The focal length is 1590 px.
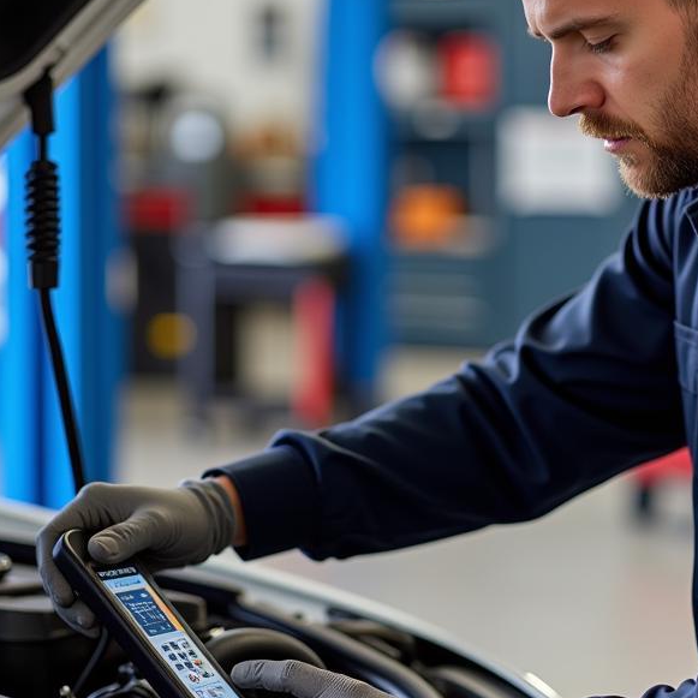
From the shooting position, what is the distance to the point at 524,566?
4.51 m

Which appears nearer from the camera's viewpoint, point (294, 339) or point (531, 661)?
point (531, 661)

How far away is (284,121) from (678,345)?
8.14 metres

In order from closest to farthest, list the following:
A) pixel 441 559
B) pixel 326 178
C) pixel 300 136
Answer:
pixel 441 559 → pixel 326 178 → pixel 300 136

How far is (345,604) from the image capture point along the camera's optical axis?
163 centimetres

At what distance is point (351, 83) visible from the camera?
6541 mm

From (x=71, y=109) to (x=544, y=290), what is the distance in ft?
15.5

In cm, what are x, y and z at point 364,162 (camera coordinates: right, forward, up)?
(6, 653, 77)

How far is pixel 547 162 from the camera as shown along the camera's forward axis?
8.19 m

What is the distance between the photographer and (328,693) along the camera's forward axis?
115 cm

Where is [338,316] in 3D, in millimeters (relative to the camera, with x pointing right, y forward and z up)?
(-44, 6535, 134)

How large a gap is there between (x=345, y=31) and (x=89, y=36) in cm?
519

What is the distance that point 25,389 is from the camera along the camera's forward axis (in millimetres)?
3946

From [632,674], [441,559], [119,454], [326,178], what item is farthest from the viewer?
[326,178]

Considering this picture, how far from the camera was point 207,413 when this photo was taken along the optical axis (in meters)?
6.47

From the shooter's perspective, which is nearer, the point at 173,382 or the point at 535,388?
the point at 535,388

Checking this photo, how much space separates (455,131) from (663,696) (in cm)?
779

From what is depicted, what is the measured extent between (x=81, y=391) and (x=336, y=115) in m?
2.76

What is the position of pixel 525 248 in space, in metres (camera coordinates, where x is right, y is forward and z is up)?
(0.93, 8.33, 0.53)

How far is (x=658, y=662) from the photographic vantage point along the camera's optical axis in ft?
11.6

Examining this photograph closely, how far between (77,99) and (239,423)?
112 inches

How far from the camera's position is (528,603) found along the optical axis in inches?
161

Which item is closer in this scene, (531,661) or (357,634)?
(357,634)
